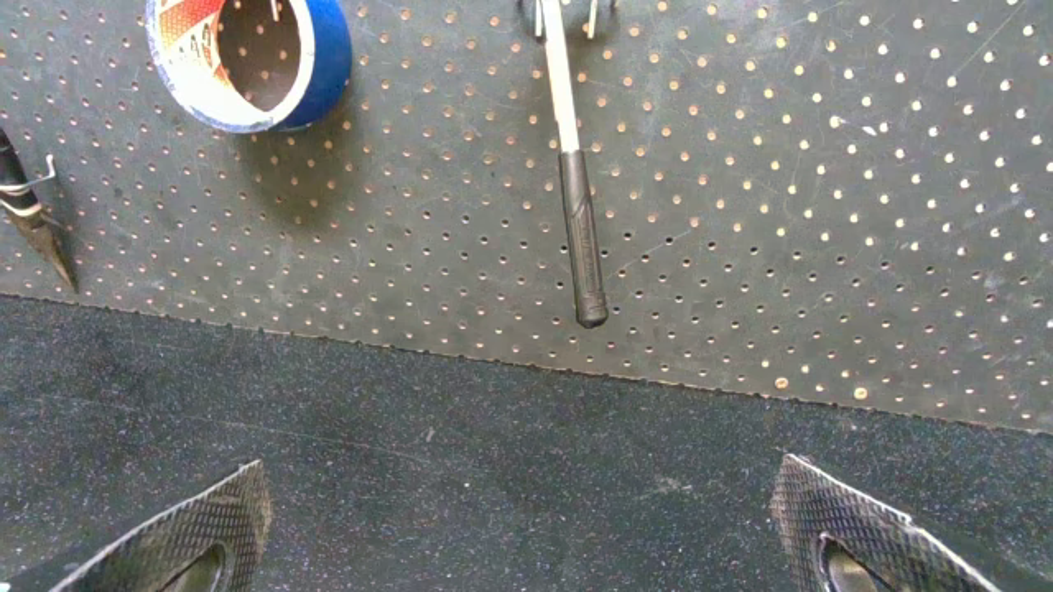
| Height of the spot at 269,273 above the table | 47mm |
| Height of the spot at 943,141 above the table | 176mm |
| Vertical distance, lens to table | 236mm |
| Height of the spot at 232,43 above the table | 198mm |
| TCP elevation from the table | 159mm |
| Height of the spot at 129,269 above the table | 37mm |
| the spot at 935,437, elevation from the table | 0mm |
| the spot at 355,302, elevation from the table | 33mm |
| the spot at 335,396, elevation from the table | 0mm |
